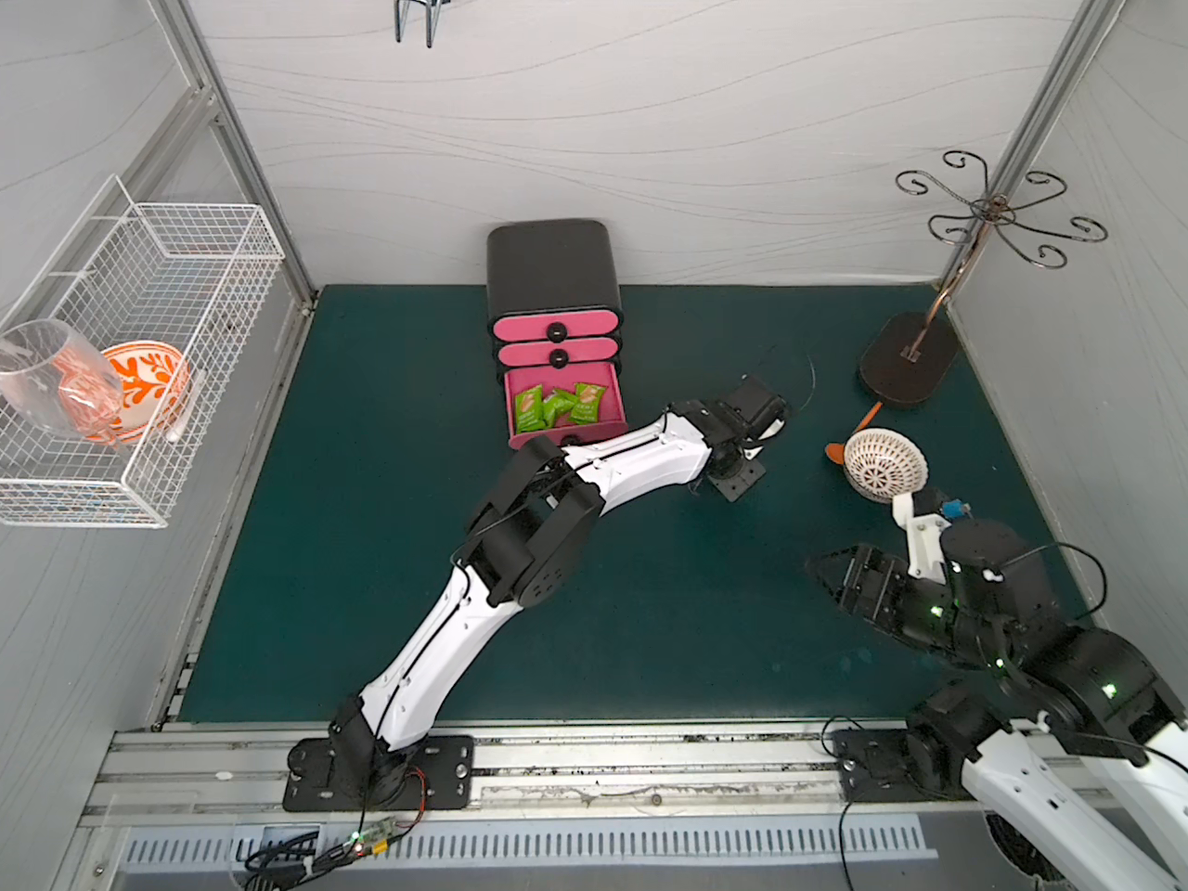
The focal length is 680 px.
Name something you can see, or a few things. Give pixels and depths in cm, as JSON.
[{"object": "black mug tree stand", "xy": [910, 355], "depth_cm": 112.2}, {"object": "orange spoon", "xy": [834, 450], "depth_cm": 101.1}]
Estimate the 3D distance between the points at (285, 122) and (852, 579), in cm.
97.7
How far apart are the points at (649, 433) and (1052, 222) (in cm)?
61.8
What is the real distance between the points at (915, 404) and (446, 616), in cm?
80.0
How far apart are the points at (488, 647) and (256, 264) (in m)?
0.493
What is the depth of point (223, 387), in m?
0.698
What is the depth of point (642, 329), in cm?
115.0
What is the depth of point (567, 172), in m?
1.114
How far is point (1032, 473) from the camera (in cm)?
105.9
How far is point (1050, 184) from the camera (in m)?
0.923
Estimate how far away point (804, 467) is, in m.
1.025
